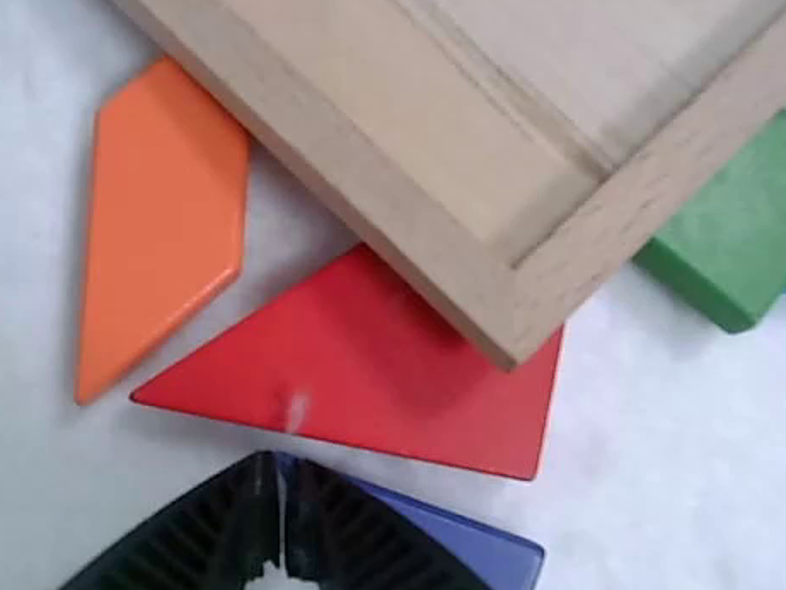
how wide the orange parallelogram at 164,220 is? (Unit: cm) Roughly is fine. Roughly 3 centimetres.
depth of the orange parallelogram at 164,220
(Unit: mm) 137 millimetres or so.
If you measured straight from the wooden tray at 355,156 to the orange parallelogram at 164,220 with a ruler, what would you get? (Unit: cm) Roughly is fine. approx 4 centimetres
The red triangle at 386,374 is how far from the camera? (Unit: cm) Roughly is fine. I'd estimate 14 centimetres.
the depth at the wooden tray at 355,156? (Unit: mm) About 129 millimetres.
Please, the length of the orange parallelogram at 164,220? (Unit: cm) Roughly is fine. I make the orange parallelogram at 164,220 about 5 centimetres.
